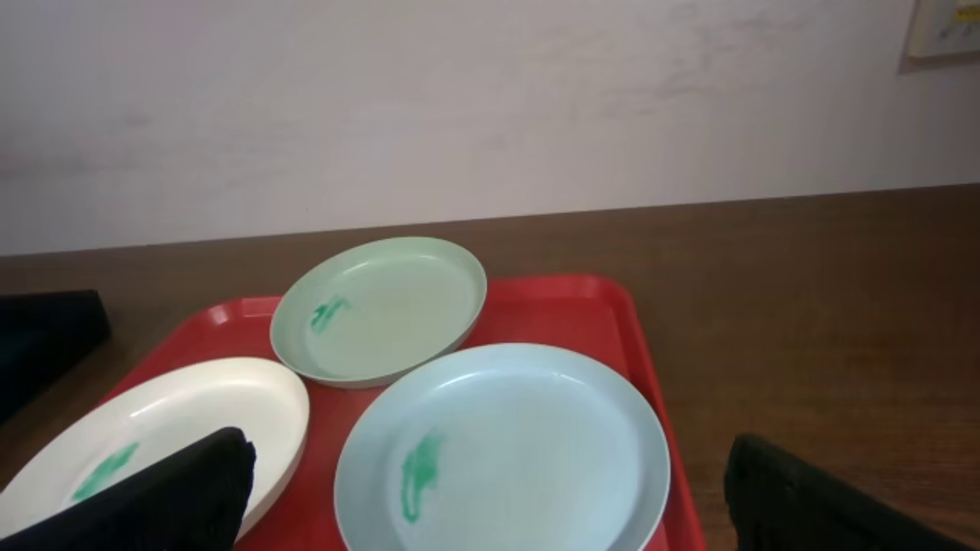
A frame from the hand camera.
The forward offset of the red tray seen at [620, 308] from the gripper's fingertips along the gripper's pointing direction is 28.1 cm.
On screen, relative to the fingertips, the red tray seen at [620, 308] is higher.
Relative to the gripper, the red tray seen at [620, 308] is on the right.
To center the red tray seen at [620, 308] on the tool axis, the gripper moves 10.7 cm right and 12.0 cm down.
